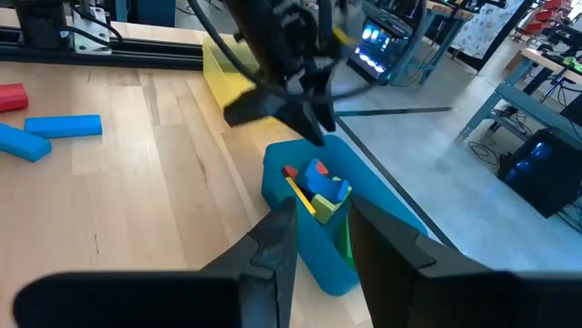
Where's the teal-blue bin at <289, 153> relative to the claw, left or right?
left

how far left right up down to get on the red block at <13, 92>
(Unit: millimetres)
left by 352, up by 10

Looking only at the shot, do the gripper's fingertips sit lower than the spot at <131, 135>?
yes

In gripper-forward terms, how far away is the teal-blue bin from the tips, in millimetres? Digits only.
277

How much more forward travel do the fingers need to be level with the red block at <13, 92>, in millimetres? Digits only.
270

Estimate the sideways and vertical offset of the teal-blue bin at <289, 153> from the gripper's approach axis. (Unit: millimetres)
left by 12, down by 71

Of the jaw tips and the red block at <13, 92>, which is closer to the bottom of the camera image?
the jaw tips

